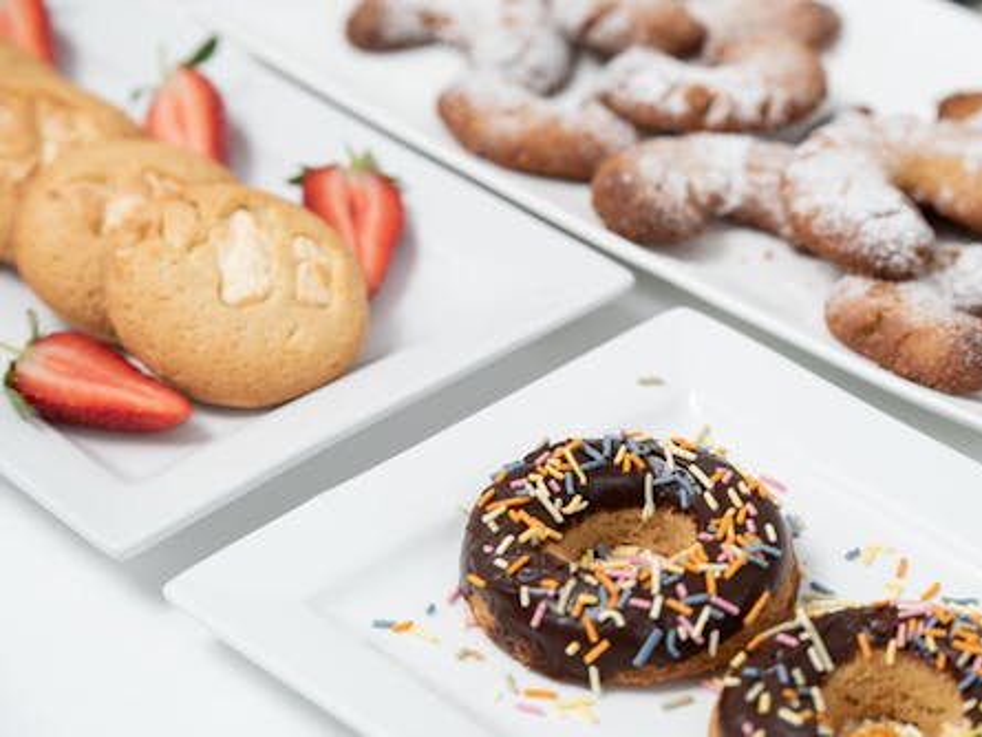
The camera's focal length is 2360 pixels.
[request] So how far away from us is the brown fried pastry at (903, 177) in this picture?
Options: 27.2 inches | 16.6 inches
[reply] 27.2 inches
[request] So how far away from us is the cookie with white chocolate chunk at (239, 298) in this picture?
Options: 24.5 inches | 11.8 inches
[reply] 24.5 inches
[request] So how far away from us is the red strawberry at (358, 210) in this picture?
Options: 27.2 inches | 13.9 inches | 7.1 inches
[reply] 27.2 inches
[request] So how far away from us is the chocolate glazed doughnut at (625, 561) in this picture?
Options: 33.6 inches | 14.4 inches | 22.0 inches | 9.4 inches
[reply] 22.0 inches
